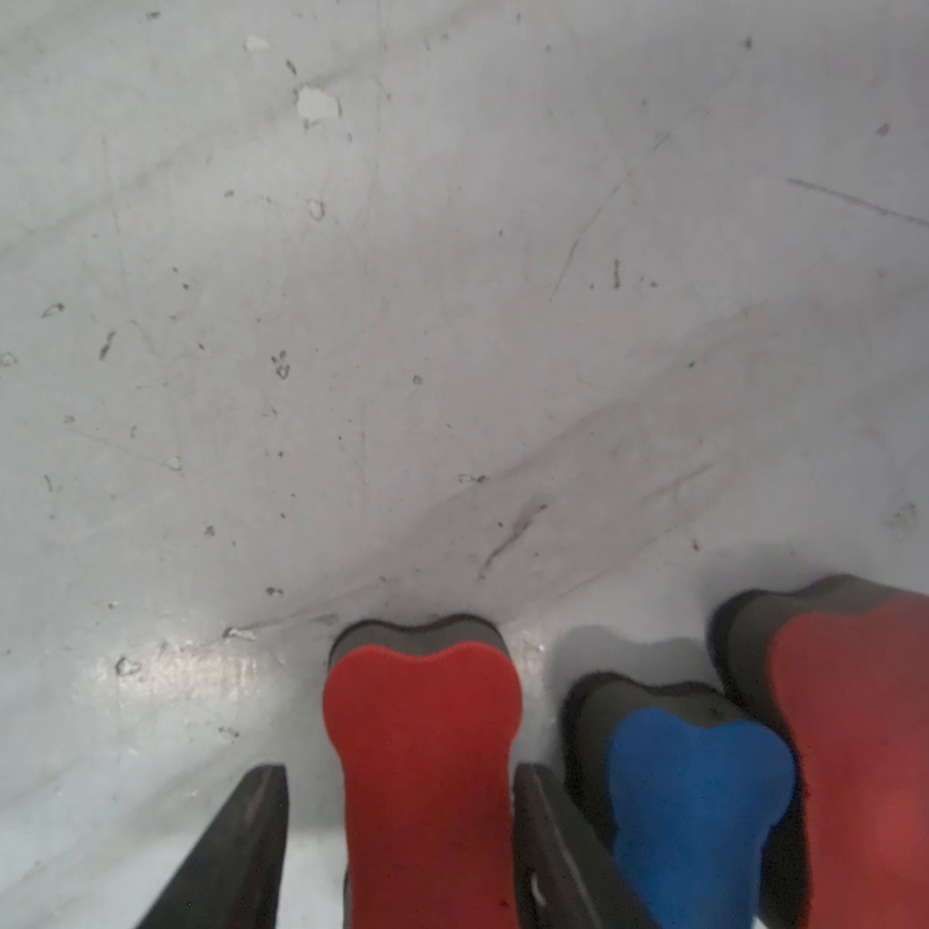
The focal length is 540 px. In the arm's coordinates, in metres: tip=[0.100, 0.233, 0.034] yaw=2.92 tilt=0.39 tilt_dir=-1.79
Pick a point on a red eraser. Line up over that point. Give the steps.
Red eraser: at (426, 714)
Going straight down, the gripper lands at: (402, 793)
Gap right in the picture ≈ 0.004 m
Gap up in the picture ≈ 0.012 m
Picture right, in the arm's axes = (cos(yaw), sin(yaw)) = (cos(2.92), sin(2.92)) = (-0.976, 0.220)
Picture up, in the arm's axes = (-sin(yaw), cos(yaw)) = (-0.220, -0.976)
Move = gap right · picture right + gap up · picture up = 0.004 · (-0.976, 0.220) + 0.012 · (-0.220, -0.976) = (-0.007, -0.011) m
Goal = tip + move = (0.100, 0.233) + (-0.007, -0.011) = (0.093, 0.222) m
Distance to move = √((-0.007)² + (-0.011)²) = 0.013 m
Already lined up (within 0.02 m)? 0.013 < 0.02, so yes
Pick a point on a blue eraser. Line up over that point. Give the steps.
Blue eraser: at (692, 798)
Going straight down, the gripper lands at: (402, 793)
Gap right in the picture ≈ 0.051 m
Gap up in the picture ≈ 0.000 m
Picture right, in the arm's axes = (cos(yaw), sin(yaw)) = (cos(2.92), sin(2.92)) = (-0.976, 0.220)
Picture up, in the arm's axes = (-sin(yaw), cos(yaw)) = (-0.220, -0.976)
Move = gap right · picture right + gap up · picture up = 0.051 · (-0.976, 0.220) + 0.000 · (-0.220, -0.976) = (-0.050, 0.011) m
Goal = tip + move = (0.100, 0.233) + (-0.050, 0.011) = (0.050, 0.244) m
Distance to move = √((-0.050)² + 0.011²) = 0.051 m
Already lined up (within 0.02 m)? 0.051 ≥ 0.02, so no
